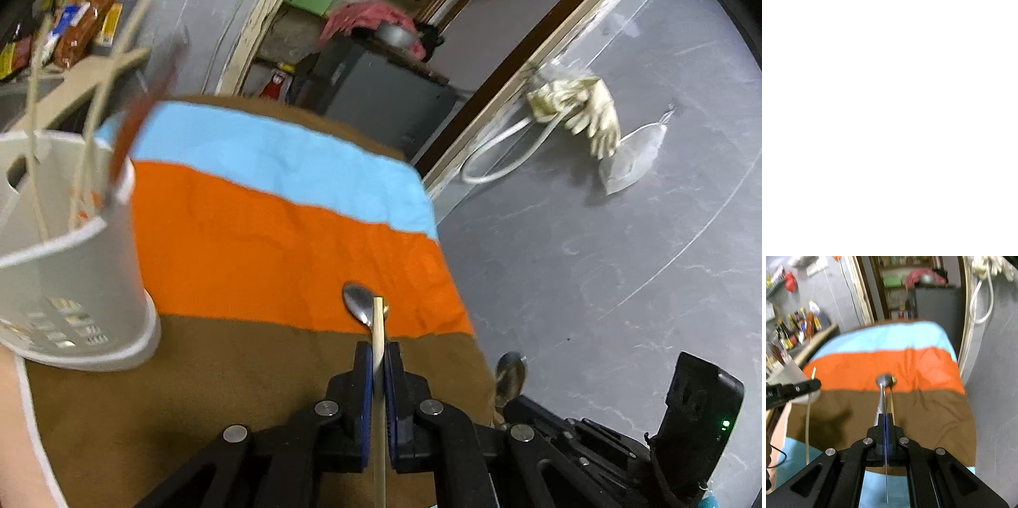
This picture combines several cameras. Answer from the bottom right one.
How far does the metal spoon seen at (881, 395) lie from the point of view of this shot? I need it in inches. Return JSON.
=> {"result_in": 9.6}
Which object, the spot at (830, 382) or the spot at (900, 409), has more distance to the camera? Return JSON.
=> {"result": "spot at (830, 382)"}
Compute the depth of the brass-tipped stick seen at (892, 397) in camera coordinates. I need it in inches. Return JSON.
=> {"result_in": 9.5}
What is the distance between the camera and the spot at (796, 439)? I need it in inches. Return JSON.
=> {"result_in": 7.6}
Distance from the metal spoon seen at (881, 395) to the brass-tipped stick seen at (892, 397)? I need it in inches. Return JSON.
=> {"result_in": 0.8}
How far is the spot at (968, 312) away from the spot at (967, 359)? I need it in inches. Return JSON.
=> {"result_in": 15.8}
